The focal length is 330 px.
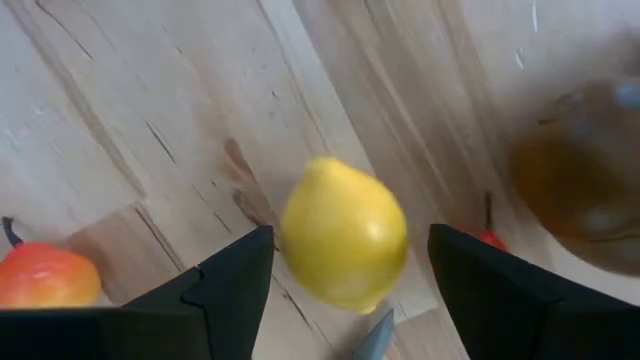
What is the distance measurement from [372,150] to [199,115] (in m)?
0.070

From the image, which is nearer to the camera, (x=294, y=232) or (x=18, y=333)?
(x=18, y=333)

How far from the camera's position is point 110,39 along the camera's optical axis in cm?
12.3

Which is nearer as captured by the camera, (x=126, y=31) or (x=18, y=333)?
(x=18, y=333)

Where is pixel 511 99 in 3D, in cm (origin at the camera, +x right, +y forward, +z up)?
(7.1, 12.5, 3.1)

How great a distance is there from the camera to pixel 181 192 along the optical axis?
0.136 metres

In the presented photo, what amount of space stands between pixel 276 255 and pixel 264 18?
0.095 meters

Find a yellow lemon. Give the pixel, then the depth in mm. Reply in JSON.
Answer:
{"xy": [344, 245], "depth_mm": 99}

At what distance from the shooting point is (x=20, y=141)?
132 mm

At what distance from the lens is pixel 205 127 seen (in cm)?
13.0

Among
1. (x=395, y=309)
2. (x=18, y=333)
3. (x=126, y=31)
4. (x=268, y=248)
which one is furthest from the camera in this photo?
(x=395, y=309)

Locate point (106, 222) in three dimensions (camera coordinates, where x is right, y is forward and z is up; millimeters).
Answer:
(-95, 139, -18)

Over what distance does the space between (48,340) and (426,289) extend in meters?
0.136

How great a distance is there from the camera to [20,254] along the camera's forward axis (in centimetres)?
12.6

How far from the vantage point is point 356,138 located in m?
0.130

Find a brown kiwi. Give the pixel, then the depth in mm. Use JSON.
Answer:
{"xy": [586, 171], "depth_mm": 94}

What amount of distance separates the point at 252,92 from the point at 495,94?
0.307 feet

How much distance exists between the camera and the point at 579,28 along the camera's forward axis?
0.118 m

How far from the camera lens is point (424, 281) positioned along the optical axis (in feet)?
0.470
